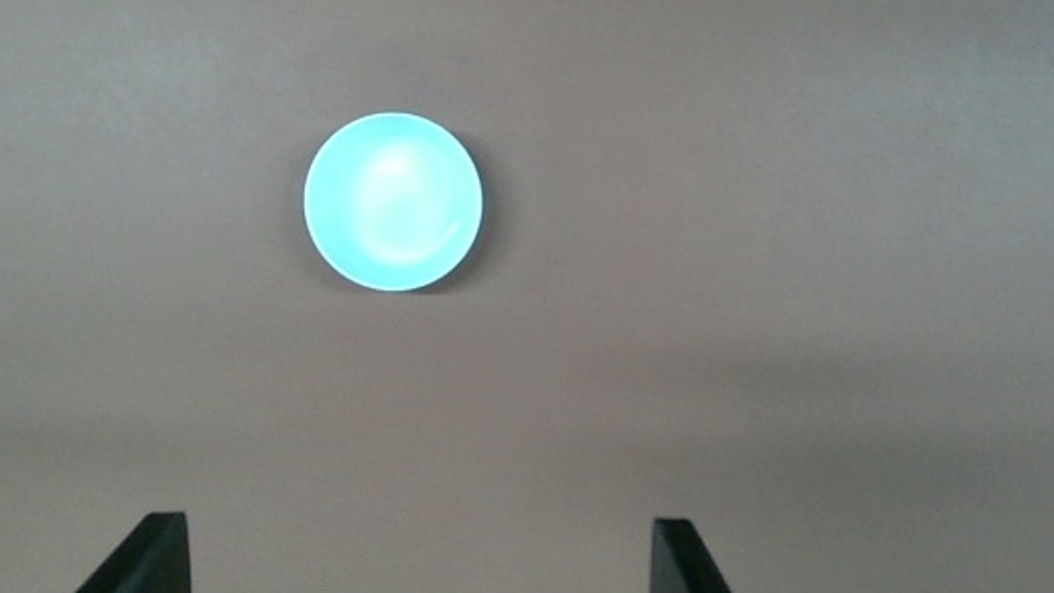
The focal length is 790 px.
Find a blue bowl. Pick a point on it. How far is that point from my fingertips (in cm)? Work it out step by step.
Where the fingertips would meet: at (428, 535), depth ≈ 16.4 cm
Blue bowl: at (390, 189), depth ≈ 57.3 cm
Ahead = object depth - fingertip depth = 57.3 - 16.4 = 40.9 cm
Right of the fingertips ≈ -5.4 cm
Down from the fingertips ≈ -10.3 cm
Total distance = √(ahead² + right² + down²) = √(40.9² + (-5.4)² + (-10.3)²) = 42.5 cm
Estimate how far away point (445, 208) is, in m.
0.57
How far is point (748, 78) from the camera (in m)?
0.56
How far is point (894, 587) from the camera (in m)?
0.58
